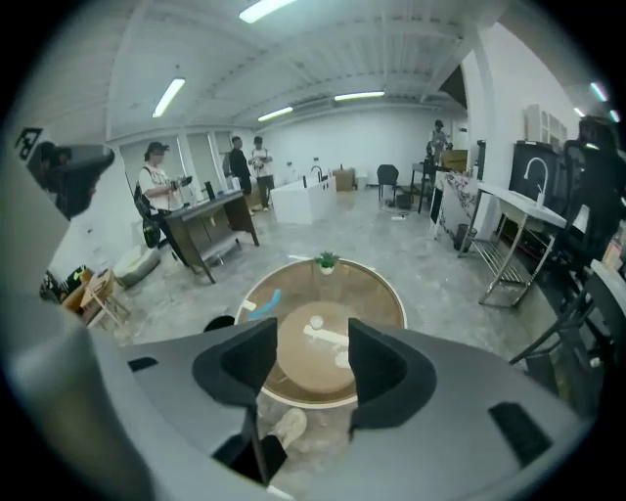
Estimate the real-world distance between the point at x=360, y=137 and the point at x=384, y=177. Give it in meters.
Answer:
Roughly 2.06 meters.
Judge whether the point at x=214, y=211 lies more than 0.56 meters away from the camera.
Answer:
Yes.
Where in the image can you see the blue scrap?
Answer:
x=275, y=297
